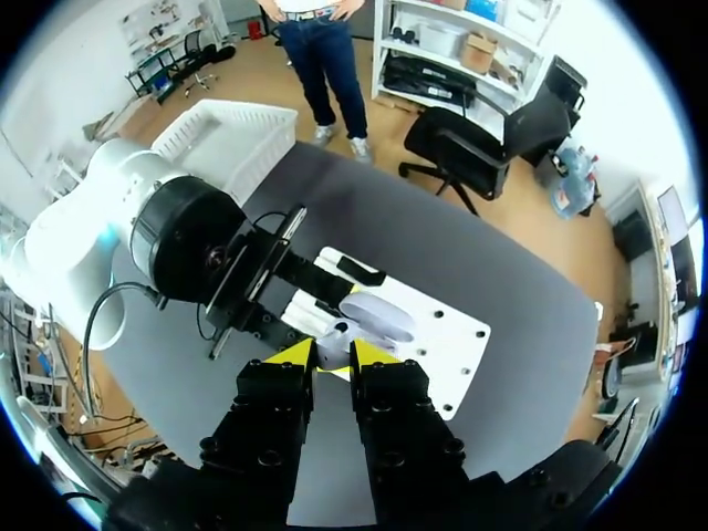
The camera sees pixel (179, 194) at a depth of 3.6 inches.
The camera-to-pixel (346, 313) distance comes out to 5.3 inches.
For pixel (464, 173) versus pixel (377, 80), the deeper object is pixel (377, 80).
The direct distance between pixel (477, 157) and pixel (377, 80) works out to 52.1 inches.
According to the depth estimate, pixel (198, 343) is 12.2 inches from the camera.
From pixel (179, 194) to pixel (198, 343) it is 12.4 inches.
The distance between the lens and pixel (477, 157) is 29.2 inches.
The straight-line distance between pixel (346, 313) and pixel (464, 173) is 38.7 inches.
